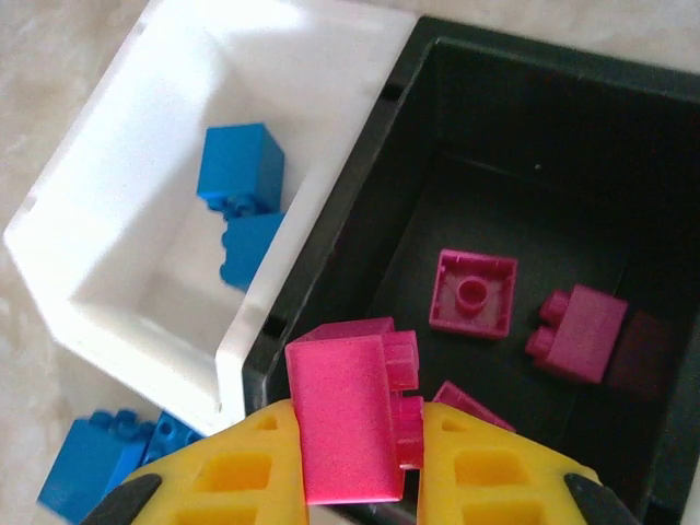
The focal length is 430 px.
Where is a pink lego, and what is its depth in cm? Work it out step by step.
Pixel: (345, 421)
Endpoints: (298, 419), (422, 406)
Span in pixels = sqrt((422 - 298)**2 + (419 - 406)**2) = 125 px
True span ~ 2.5 cm
Depth = focal length * true span / span in pixels = 430 * 2.5 / 125 = 8.6 cm
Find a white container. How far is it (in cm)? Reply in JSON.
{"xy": [109, 186], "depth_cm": 19.7}
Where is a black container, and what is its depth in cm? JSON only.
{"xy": [547, 60], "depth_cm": 14.0}
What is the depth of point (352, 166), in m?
0.145
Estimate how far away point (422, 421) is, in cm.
8.2
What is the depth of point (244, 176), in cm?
20.7
